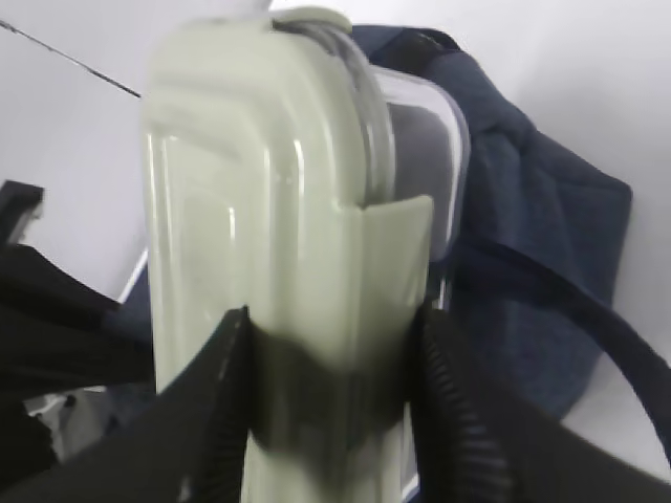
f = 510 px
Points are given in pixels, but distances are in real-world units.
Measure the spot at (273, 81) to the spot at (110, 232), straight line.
732mm
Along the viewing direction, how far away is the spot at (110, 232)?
758mm
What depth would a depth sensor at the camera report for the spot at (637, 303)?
267mm
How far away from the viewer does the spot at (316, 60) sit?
96mm
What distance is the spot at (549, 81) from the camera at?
353mm
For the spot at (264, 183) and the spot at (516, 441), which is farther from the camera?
the spot at (264, 183)
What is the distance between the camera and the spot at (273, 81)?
100mm
